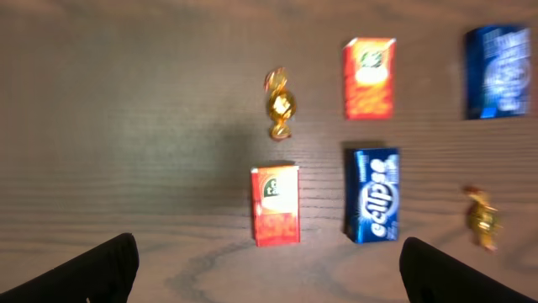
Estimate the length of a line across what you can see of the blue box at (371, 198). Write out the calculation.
Real size ≈ 7.3 cm
Edges: (371, 148), (371, 241)
Apparent size = 241 − 148 = 93 px
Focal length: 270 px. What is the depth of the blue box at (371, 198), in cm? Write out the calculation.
Distance = focal length × real size / apparent size = 270 × 7.3 / 93 = 21.2 cm
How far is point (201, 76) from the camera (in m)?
0.213
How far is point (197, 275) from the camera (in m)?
0.223
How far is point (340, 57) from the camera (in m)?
0.229
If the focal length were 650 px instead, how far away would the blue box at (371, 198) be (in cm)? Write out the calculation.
Distance = focal length × real size / apparent size = 650 × 7.3 / 93 = 51.0 cm
